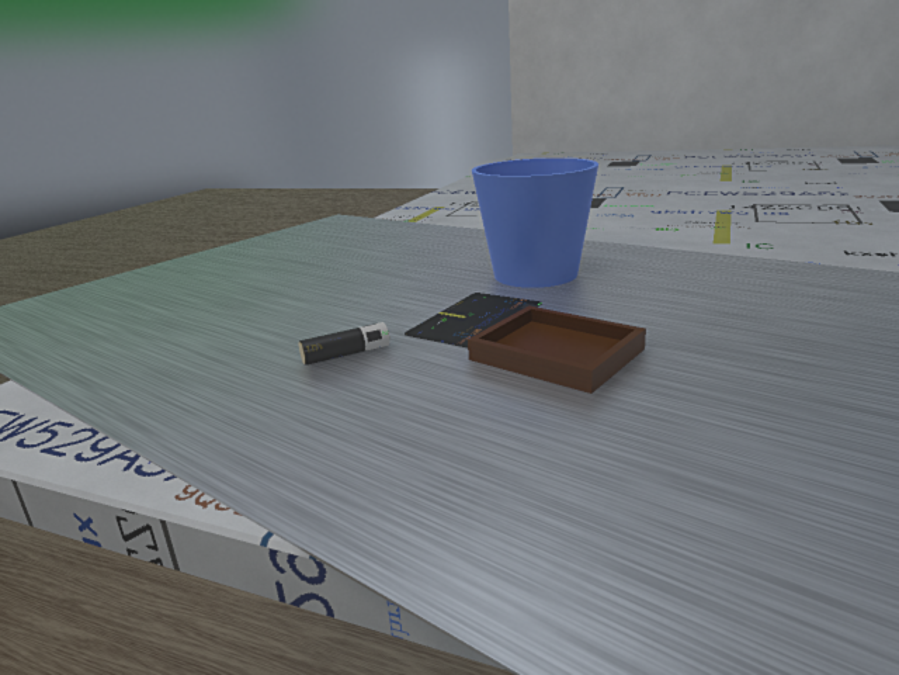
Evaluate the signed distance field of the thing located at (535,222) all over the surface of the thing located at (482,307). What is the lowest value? 24 millimeters
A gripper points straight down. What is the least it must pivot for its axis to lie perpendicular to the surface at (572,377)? 90°
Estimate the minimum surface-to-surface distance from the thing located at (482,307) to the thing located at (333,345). 15 millimeters
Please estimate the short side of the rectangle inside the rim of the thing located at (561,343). 53 millimeters
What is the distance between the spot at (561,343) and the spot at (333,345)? 127 millimeters
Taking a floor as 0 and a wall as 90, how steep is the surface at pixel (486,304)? 0°
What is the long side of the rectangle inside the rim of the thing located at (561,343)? 66 millimeters
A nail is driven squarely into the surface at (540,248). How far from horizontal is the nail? 10°
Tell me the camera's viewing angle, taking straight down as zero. 68°
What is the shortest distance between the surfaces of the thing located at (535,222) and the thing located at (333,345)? 122 millimeters
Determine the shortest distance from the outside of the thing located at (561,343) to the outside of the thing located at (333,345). 50 millimeters
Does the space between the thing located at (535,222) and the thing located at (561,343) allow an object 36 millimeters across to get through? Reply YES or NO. YES
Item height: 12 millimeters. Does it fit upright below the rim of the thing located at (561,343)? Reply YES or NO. NO
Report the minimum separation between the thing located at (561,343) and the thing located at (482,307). 4 millimeters
